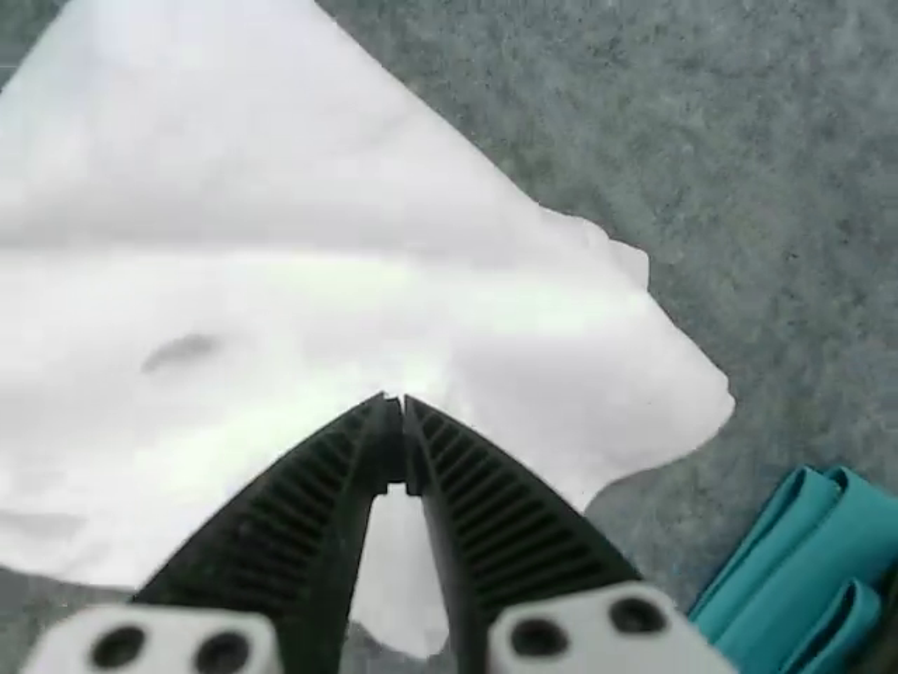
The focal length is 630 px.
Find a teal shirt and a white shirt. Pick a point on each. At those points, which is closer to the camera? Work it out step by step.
Teal shirt: at (807, 563), depth ≈ 19.6 cm
White shirt: at (268, 268), depth ≈ 16.8 cm
Compare the depths: 16.8 < 19.6
Answer: white shirt
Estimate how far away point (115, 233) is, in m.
0.159
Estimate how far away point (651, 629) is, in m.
0.076
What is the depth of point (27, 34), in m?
0.152
